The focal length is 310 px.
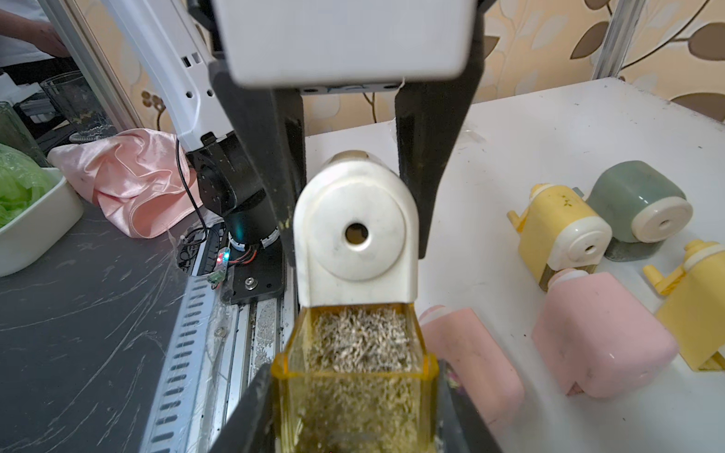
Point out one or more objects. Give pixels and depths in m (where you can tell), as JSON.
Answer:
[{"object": "pink sharpener", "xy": [600, 335], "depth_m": 0.220}, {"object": "yellow see-through plastic tray", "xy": [355, 417]}, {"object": "grey-green sharpener", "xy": [639, 205], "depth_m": 0.301}, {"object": "yellow sharpener", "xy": [563, 235], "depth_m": 0.286}]

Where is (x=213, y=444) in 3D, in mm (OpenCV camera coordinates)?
(-31, 42, 67)

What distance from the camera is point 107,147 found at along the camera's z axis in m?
0.466

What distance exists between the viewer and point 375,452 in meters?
0.084

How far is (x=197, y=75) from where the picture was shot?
27.9cm

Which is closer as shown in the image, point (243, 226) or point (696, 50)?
point (243, 226)

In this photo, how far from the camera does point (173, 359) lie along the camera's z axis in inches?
12.33

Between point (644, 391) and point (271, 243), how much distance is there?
1.238 feet

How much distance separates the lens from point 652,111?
1.794 feet

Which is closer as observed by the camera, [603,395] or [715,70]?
[603,395]

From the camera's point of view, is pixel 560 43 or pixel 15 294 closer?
pixel 15 294

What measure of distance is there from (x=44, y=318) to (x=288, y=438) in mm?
456

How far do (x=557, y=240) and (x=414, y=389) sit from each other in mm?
266

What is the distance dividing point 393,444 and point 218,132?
11.83 inches

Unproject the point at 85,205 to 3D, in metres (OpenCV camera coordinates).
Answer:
(-0.471, -0.033, 0.515)

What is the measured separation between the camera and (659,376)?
0.868 feet

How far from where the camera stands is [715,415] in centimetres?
24.3

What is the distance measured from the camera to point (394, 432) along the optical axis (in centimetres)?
8.5
